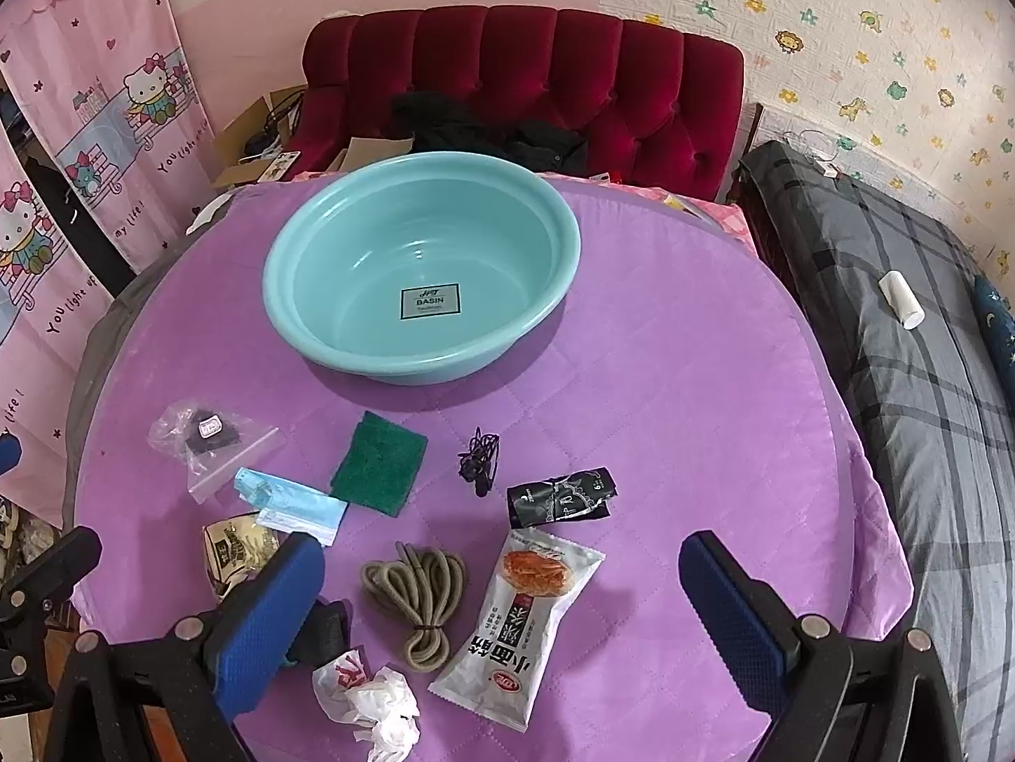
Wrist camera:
Would the blue face mask get closer to the centre if the camera's view shifted right?
1. no
2. yes
Answer: 1
Nudge the blue face mask a little leftward in the picture: are the snack packet seen at (495,676) and the blue face mask then further apart or closer together?
1. closer together
2. further apart
Answer: 2
Which of the snack packet seen at (495,676) or the blue face mask would a wiper moving downward from the image's top border reach sooner?
1. the blue face mask
2. the snack packet
Answer: 1
